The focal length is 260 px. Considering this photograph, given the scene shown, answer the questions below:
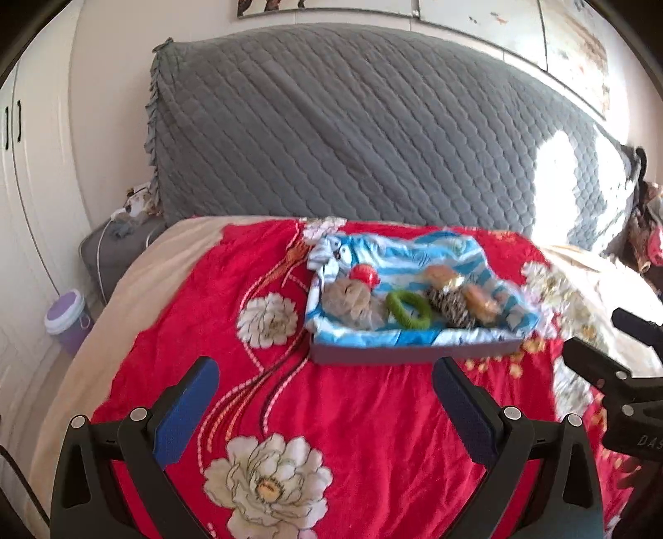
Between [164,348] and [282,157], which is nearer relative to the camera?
[164,348]

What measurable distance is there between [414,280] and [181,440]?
0.428 m

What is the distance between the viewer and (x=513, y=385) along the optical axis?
0.845 ft

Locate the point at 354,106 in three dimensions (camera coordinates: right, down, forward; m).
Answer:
(0.068, -0.448, 0.535)

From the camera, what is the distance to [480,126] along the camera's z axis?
0.525 meters

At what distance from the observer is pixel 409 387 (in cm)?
28.3

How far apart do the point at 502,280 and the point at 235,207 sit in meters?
0.688

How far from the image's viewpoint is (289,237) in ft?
1.749

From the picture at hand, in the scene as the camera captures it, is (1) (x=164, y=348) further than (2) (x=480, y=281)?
No

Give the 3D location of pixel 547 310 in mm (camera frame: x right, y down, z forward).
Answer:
(413, 51, 348)

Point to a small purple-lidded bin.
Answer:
(68, 314)

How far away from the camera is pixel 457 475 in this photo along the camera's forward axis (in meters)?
0.185

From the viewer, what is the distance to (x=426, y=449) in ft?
0.714

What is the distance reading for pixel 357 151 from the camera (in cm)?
59.4

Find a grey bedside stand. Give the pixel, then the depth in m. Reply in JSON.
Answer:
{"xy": [111, 253], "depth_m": 0.654}

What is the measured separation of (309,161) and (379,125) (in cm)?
20.6

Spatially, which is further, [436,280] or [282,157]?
[282,157]

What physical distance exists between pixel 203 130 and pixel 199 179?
143mm

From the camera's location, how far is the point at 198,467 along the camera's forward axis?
191 millimetres
